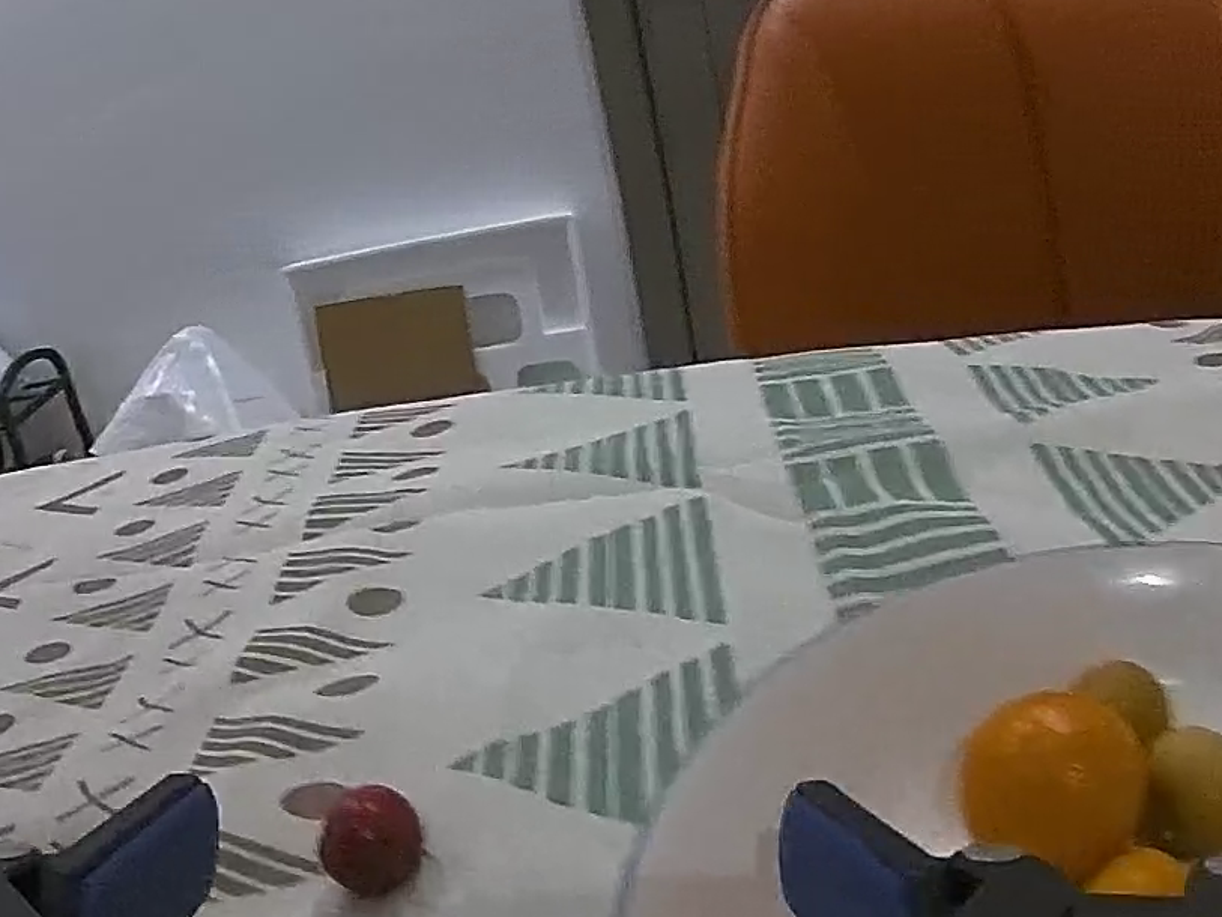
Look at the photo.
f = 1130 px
1. The red fruit at (x=375, y=832) is where the orange at (x=1051, y=777) has to end up. Which way does it move, left or right?
left
2. If the fingers spread to 6 cm, is the red fruit at (x=375, y=832) narrow enough for them?
yep
